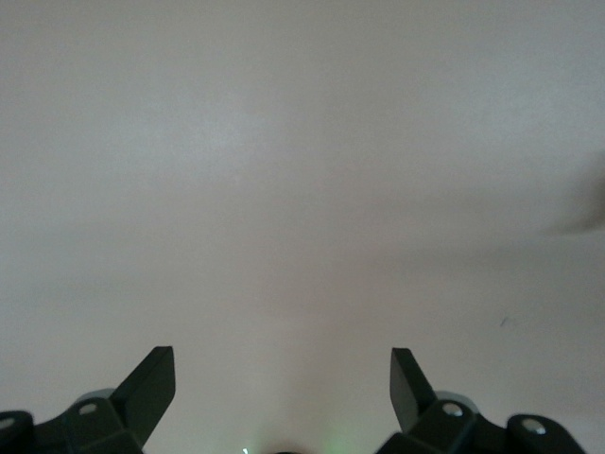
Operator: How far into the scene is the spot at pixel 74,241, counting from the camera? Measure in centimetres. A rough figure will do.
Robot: 62
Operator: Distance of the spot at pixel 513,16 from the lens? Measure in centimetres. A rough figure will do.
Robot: 51
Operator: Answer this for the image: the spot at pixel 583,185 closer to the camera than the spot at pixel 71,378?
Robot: Yes
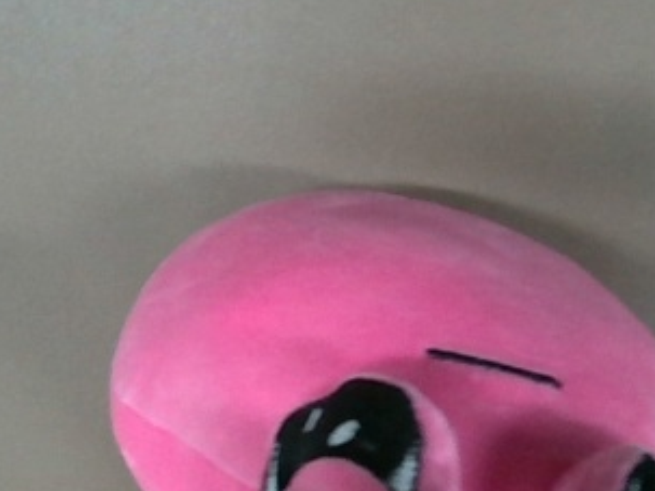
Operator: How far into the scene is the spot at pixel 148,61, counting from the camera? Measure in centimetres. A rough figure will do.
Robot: 31
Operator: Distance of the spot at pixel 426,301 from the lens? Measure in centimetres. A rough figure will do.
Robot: 21
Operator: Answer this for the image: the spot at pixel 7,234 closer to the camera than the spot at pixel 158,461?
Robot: No
